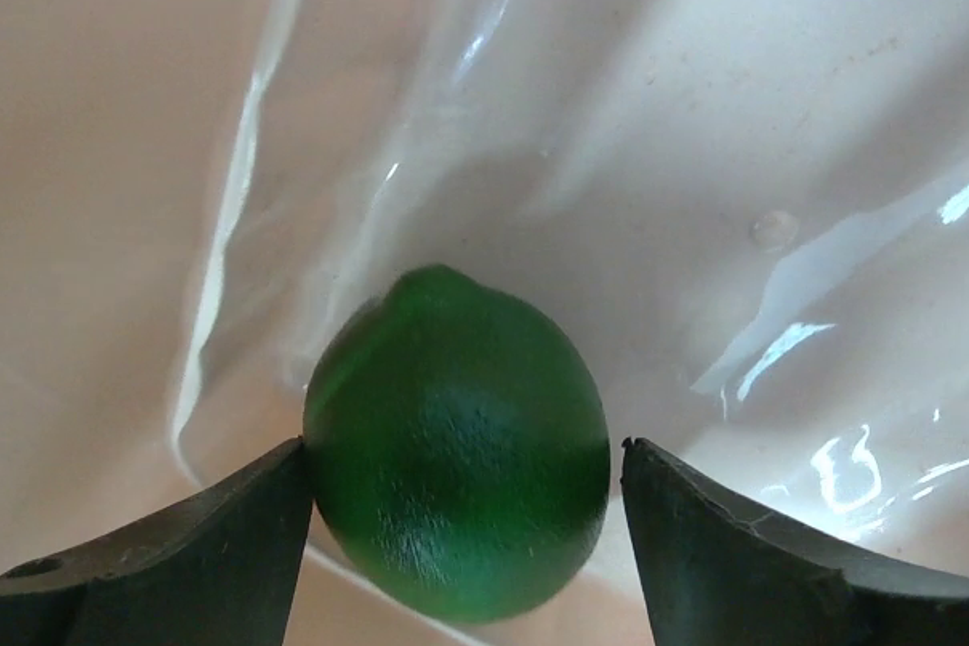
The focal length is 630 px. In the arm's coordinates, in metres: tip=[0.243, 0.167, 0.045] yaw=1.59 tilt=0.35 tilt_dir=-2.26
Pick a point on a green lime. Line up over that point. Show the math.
Green lime: at (458, 441)
Spot straight below the gripper: (466, 446)
Error right in the picture ≈ 0.004 m
Error up in the picture ≈ 0.019 m
Picture right, in the arm's axes = (cos(yaw), sin(yaw)) = (cos(1.59), sin(1.59)) = (-0.019, 1.000)
Picture up, in the arm's axes = (-sin(yaw), cos(yaw)) = (-1.000, -0.019)
Move = error right × picture right + error up × picture up = 0.004 × (-0.019, 1.000) + 0.019 × (-1.000, -0.019) = (-0.019, 0.004) m
New position = tip + move = (0.243, 0.167) + (-0.019, 0.004) = (0.224, 0.171) m
Distance to move = √((-0.019)² + 0.004²) = 0.019 m
Already lined up (within 0.02 m)? 0.019 < 0.02, so yes
